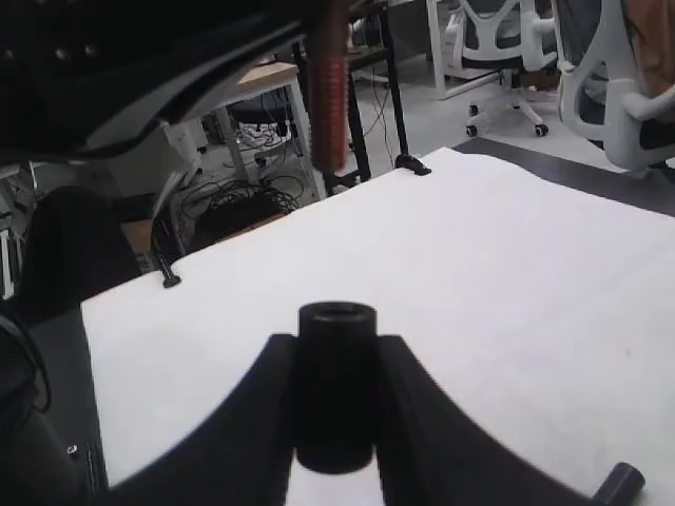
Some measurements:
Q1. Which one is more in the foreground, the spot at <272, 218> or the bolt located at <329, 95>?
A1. The bolt located at <329, 95>.

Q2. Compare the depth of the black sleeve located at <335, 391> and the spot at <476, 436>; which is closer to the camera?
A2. The spot at <476, 436>.

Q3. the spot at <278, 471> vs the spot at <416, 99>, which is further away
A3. The spot at <416, 99>.

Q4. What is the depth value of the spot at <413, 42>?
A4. 4.61 m.

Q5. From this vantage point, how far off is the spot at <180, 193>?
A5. 3.07 m.

